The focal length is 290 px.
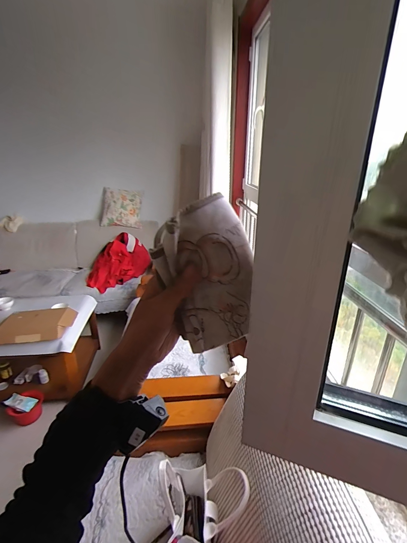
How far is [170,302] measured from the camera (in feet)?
0.98

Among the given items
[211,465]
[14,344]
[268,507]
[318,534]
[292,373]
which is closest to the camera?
[292,373]

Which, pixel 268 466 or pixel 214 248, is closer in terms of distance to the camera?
pixel 214 248

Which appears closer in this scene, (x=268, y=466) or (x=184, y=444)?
(x=268, y=466)

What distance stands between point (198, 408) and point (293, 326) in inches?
42.93

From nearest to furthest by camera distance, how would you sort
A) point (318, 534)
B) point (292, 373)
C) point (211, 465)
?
point (292, 373) → point (318, 534) → point (211, 465)

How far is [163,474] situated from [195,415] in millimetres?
444

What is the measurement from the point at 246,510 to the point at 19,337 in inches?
59.06

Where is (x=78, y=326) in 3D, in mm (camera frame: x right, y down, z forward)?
(-834, 367, 1909)

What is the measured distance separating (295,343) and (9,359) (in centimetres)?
204.0

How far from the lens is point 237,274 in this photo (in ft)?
0.98

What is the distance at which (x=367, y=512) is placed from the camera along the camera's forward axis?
0.61m

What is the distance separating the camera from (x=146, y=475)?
1.08 metres

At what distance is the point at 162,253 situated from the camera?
28.4 cm

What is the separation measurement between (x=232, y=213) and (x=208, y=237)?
3.8 cm

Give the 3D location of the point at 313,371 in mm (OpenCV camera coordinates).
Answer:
(99, 90, 259)

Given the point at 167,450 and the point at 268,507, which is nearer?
the point at 268,507

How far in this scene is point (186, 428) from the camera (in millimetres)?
1174

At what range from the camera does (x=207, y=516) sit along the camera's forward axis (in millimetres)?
804

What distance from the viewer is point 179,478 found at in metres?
0.88

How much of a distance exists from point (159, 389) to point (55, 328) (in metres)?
0.81

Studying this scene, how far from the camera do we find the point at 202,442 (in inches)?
45.90

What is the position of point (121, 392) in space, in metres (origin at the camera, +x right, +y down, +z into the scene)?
(-0.091, 0.133, 0.315)
